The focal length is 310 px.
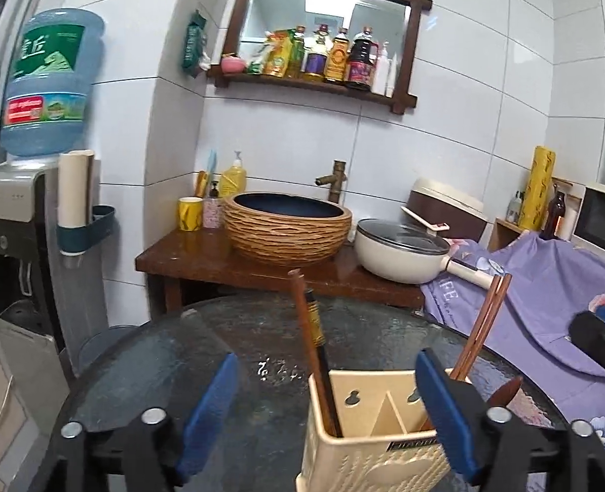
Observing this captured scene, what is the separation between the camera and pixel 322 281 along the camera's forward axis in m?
0.780

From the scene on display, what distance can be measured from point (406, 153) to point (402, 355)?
86.1cm

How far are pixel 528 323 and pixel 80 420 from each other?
0.976m

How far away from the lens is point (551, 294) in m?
0.727

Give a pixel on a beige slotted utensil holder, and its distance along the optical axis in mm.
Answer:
(369, 458), 177 mm

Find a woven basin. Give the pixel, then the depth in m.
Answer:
[288, 224], 0.767 m

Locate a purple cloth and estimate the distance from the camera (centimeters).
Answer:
(556, 296), 71.0 centimeters

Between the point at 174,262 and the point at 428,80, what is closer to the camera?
the point at 174,262

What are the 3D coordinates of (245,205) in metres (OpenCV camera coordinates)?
(-0.187, -0.135, 1.005)

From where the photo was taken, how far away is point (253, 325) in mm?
558

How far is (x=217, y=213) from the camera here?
41.22 inches

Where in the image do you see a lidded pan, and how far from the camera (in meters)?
(399, 249), 0.771 meters

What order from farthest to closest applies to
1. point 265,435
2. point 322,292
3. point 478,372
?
point 322,292 > point 478,372 > point 265,435

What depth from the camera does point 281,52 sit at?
940 millimetres

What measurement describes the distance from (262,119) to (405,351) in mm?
941

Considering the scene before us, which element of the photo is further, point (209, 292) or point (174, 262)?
point (209, 292)

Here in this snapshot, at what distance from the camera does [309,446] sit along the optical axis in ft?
0.717

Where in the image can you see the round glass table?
(261, 421)

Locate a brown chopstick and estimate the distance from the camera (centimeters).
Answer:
(306,330), 21.3 centimeters

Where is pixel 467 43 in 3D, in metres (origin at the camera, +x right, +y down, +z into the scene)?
(0.661, -0.875, 0.967)

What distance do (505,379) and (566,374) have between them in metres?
0.301

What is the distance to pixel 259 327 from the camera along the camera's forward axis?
55.4 centimetres

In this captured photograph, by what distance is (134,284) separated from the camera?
2.792 ft
